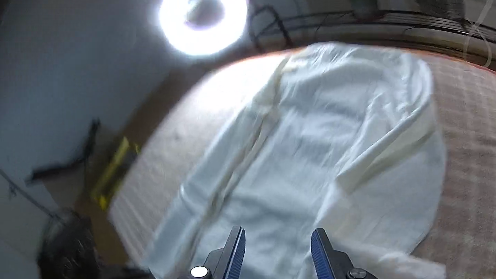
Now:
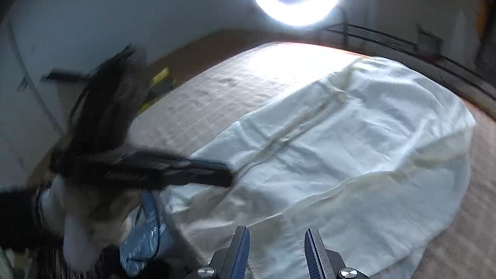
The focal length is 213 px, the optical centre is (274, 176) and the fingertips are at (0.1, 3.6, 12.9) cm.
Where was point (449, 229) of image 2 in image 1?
[431, 233]
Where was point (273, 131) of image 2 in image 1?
[211, 188]
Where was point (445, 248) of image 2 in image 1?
[431, 256]
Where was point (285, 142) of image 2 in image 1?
[225, 195]
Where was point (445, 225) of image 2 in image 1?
[425, 232]
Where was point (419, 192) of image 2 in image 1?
[384, 202]
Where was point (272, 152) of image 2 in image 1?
[216, 211]
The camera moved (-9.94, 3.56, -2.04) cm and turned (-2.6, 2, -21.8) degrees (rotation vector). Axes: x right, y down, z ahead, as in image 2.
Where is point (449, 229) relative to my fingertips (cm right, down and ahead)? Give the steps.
Same point in image 1: (431, 233)
Lens distortion: too large to triangulate
Depth ~ 19.1 cm
Right of the camera ~ 21.5 cm
Down from the camera ~ 6.4 cm
From the fingertips = (right, down, depth) - fingertips = (21.5, 6.4, 19.1) - (0.1, 3.6, 12.9) = (21.4, 2.8, 6.2) cm
If I closed now, would that point be between the fingertips? no
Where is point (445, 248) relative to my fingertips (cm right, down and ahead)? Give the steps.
Same point in image 1: (431, 256)
Lens distortion: too large to triangulate
Depth ~ 18.1 cm
Right of the camera ~ 20.3 cm
Down from the camera ~ 8.4 cm
From the fingertips = (right, down, depth) - fingertips = (20.3, 8.4, 18.1) - (0.1, 3.6, 12.9) = (20.2, 4.8, 5.2) cm
If I closed now, would that point be between the fingertips? no
